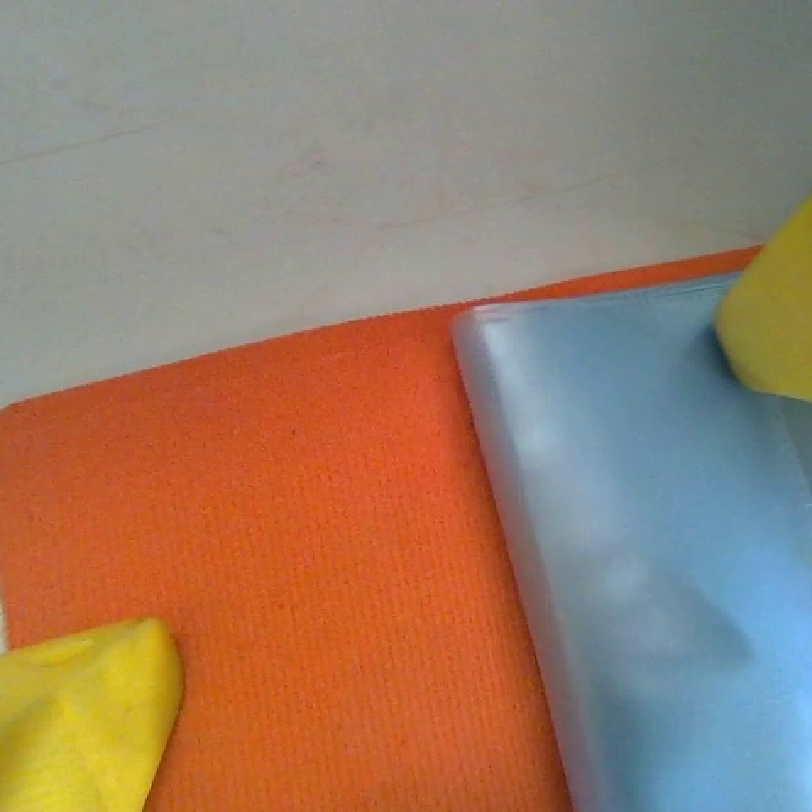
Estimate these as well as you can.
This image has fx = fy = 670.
<question>For the card holder @ (702,525), what's the left/right correction for the gripper?</question>
<answer>0.033 m right</answer>
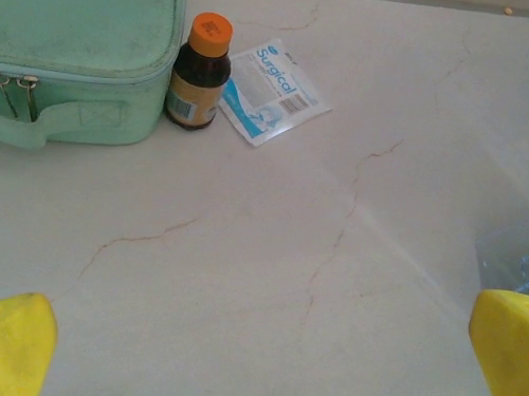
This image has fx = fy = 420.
<question>For the small brown bottle @ (201,74), what's the left/right correction for the gripper?</question>
<answer>0.042 m left</answer>
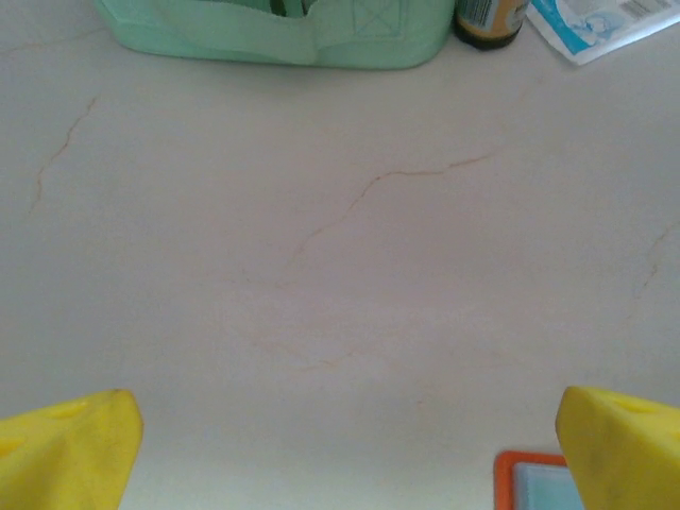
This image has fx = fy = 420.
<question>For the small brown bottle @ (485,23), what's the left/right correction for the gripper?</question>
<answer>0.086 m right</answer>
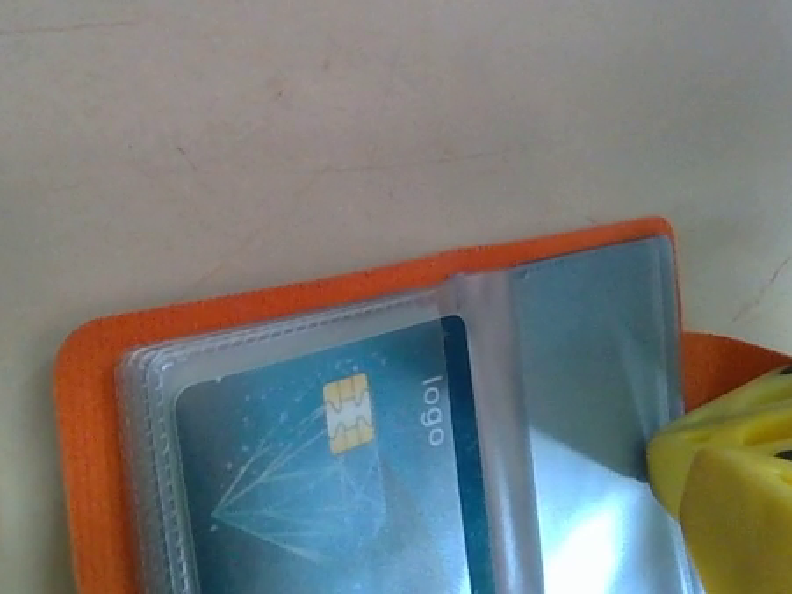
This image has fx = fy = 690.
<question>For the orange cover @ (719,364), what's the left/right correction for the gripper?</question>
<answer>0.093 m right</answer>
